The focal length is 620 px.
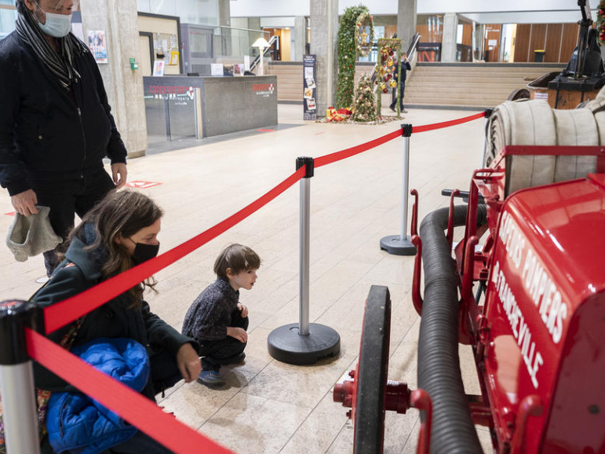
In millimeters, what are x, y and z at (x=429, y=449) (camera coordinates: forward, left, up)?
(1413, -297, -521)

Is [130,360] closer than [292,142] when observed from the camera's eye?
Yes

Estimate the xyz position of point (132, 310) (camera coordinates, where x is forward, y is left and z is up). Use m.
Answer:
(2.23, 0.61, -0.30)

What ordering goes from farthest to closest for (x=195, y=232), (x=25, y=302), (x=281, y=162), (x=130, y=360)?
1. (x=281, y=162)
2. (x=195, y=232)
3. (x=130, y=360)
4. (x=25, y=302)

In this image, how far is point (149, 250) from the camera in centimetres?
231

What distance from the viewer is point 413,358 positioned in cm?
312

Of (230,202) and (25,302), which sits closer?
(25,302)

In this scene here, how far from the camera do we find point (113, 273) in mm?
2148

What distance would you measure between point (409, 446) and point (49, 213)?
85.6 inches

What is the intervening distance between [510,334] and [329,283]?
2.42 m

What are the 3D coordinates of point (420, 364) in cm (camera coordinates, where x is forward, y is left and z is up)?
(186, -36, -42)

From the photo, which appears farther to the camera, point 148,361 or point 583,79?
point 583,79

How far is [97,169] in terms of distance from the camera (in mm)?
3414

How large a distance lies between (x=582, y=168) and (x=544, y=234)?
0.69 metres

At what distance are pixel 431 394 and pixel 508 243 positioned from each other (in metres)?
0.64

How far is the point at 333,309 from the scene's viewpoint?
12.4ft

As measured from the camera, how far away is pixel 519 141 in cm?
227

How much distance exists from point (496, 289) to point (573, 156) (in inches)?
21.8

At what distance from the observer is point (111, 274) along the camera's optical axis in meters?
2.14

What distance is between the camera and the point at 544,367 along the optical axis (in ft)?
4.60

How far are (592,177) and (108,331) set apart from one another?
1716 millimetres

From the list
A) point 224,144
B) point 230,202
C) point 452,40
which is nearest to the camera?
point 230,202

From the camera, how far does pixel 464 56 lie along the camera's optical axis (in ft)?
93.6
